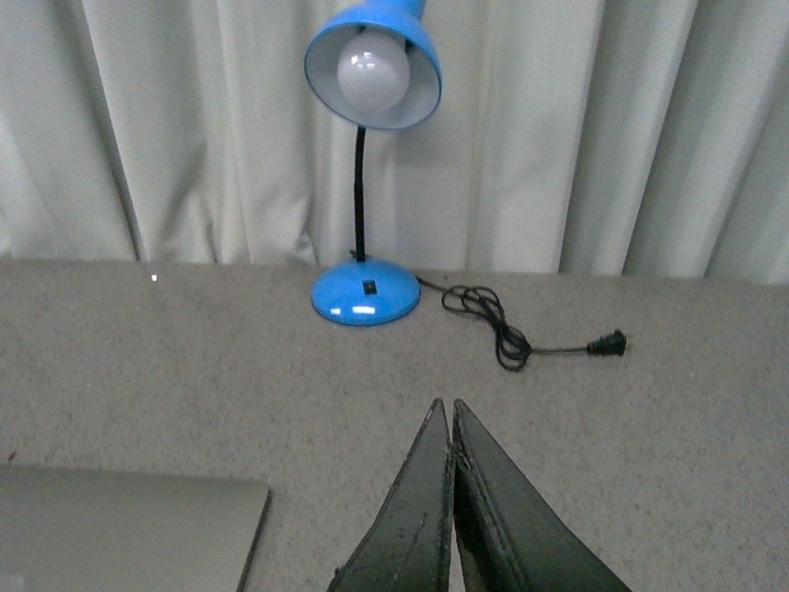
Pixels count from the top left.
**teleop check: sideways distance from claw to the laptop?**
left by 23.6 centimetres

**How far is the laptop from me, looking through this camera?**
about 36.0 centimetres

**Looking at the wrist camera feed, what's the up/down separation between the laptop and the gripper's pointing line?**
down by 25.7 centimetres

